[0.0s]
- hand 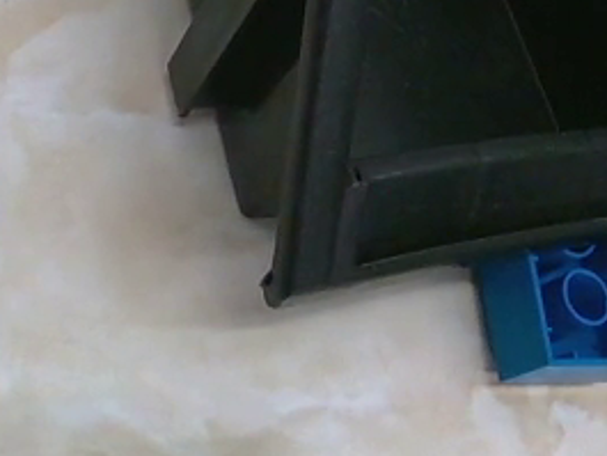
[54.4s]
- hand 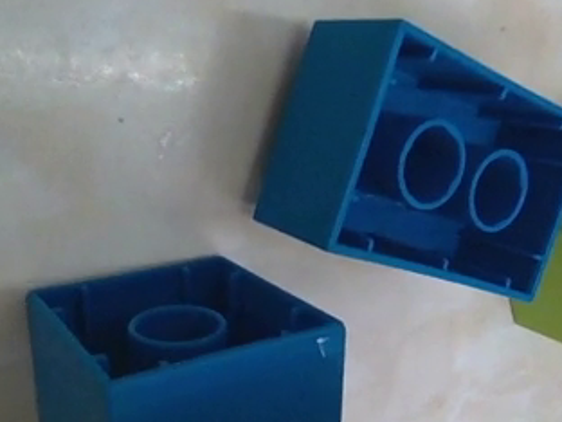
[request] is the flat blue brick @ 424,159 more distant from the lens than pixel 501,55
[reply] nope
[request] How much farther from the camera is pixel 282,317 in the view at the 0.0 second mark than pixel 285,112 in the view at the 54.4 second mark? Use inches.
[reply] 3.6 in
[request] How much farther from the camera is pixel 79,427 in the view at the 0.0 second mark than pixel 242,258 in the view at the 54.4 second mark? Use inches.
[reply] 2.4 in
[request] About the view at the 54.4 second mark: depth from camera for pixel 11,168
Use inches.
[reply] 3.6 in
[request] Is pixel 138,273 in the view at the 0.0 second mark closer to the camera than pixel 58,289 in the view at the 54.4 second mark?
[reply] nope
